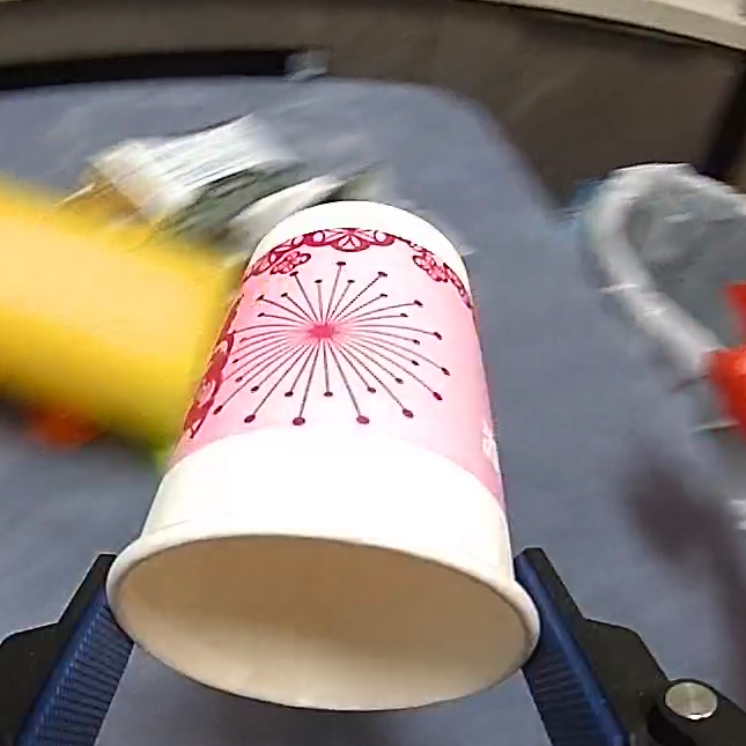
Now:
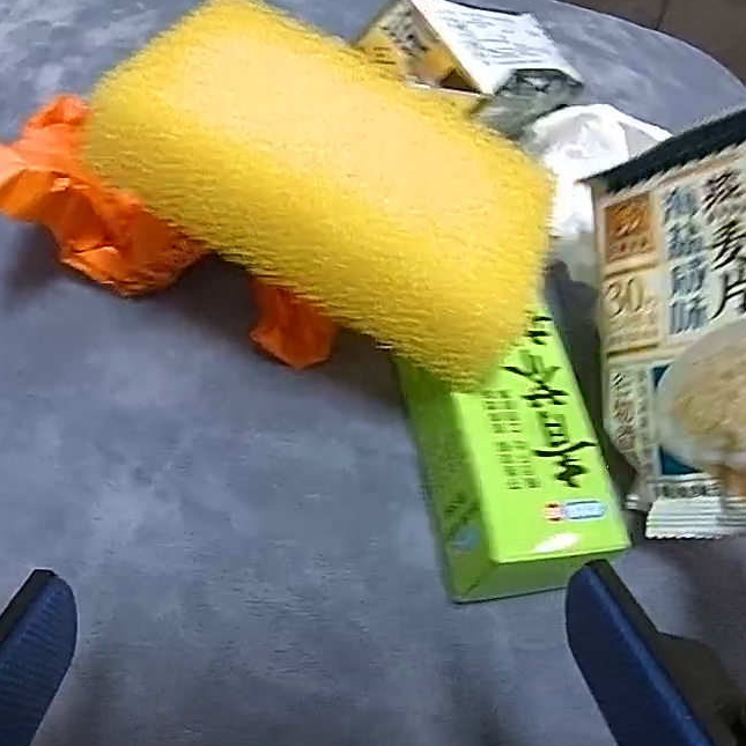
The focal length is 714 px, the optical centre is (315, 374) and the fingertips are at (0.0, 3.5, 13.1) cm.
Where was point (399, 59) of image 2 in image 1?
[110, 201]
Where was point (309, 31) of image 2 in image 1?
[35, 200]
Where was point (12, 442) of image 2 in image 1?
out of view
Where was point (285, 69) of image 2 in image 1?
[17, 237]
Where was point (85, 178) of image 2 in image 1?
out of view
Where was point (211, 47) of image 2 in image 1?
out of view
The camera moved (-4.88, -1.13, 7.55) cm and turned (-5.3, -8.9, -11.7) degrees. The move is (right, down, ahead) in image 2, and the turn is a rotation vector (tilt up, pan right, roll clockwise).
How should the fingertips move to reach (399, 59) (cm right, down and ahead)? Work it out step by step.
Same point in image 1: (110, 201)
Lens distortion: too large to triangulate
Estimated depth ≈ 21.5 cm
Right of the camera ≈ 2.7 cm
Down from the camera ≈ -10.3 cm
From the fingertips = (right, down, depth) - fingertips = (2.7, -10.3, 21.5) - (0.0, 3.5, 13.1) = (2.7, -13.8, 8.4) cm
Between the fingers? no
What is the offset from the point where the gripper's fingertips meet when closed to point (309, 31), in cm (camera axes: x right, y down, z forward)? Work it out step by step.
Same point in image 1: (35, 200)
Lens distortion: too large to triangulate
Estimated depth ≈ 19.4 cm
Right of the camera ≈ -0.2 cm
Down from the camera ≈ -10.2 cm
From the fingertips = (right, down, depth) - fingertips = (-0.2, -10.2, 19.4) - (0.0, 3.5, 13.1) = (-0.2, -13.7, 6.3) cm
Between the fingers? no
